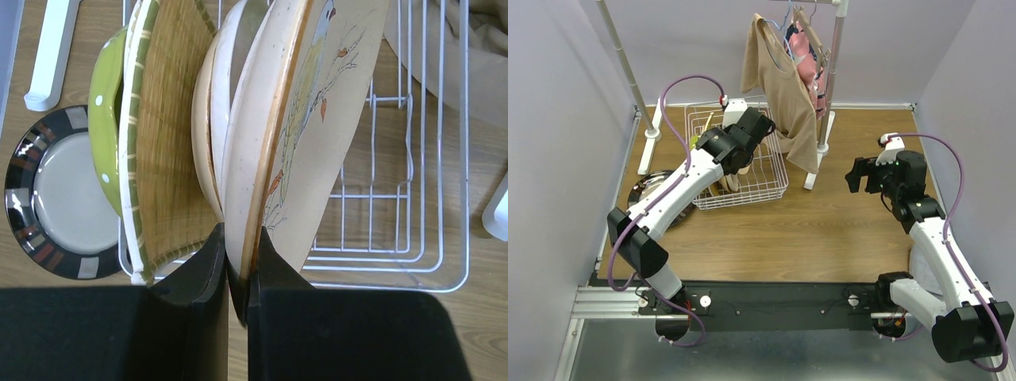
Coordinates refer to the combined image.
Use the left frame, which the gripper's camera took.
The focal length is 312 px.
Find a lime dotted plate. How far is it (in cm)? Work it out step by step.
Pixel: (104, 135)
Edge pixels: (104, 193), (108, 41)
Size in the image = sqrt((108 - 104)^2 + (193 - 41)^2) = 152 px
Actual size ≈ 10.6 cm
Depth = focal length * actual size / size in the image = 312 * 10.6 / 152 = 21.8 cm
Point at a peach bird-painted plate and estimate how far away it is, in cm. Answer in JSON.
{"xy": [326, 111], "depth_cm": 19.8}
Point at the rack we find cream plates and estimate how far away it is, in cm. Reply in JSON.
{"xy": [371, 195], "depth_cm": 36.9}
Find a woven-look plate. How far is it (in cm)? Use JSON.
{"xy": [171, 135], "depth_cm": 23.0}
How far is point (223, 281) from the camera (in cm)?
10.1
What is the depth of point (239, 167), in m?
0.090
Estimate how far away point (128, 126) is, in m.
0.167
